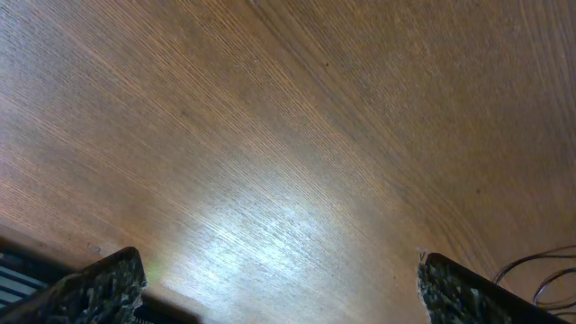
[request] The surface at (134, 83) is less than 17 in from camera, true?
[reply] Yes
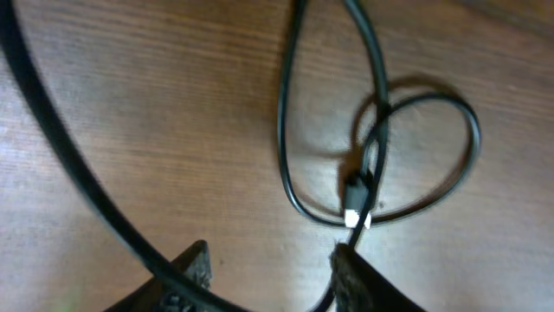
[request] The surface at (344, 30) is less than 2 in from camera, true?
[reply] No
